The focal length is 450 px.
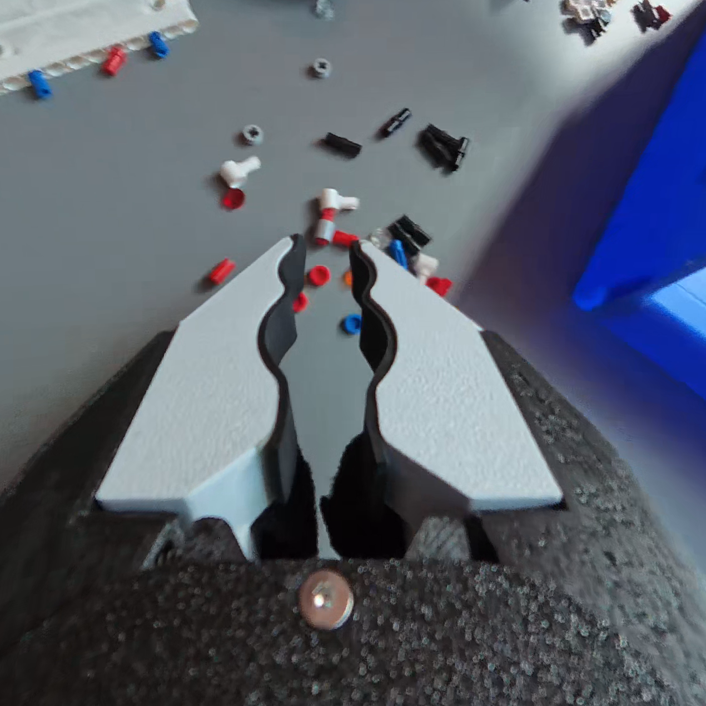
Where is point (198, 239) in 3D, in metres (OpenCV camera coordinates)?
(-0.060, -0.046, 0.165)

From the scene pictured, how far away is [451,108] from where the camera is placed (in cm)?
19.8

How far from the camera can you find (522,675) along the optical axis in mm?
50

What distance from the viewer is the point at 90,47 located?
15.4 centimetres

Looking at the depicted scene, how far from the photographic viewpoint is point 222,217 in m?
0.168

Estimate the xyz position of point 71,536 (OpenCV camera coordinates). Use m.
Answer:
(-0.038, 0.023, 0.062)

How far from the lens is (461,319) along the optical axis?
0.100 meters

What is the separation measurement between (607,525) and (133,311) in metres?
0.151

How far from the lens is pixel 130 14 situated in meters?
0.158

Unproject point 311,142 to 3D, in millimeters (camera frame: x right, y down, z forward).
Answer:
(-19, -93, 180)

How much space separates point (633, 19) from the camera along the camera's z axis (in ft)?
0.763

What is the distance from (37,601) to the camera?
56 millimetres

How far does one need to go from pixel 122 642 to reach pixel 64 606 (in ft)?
0.037

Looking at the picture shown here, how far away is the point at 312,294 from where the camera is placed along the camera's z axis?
17.4 cm
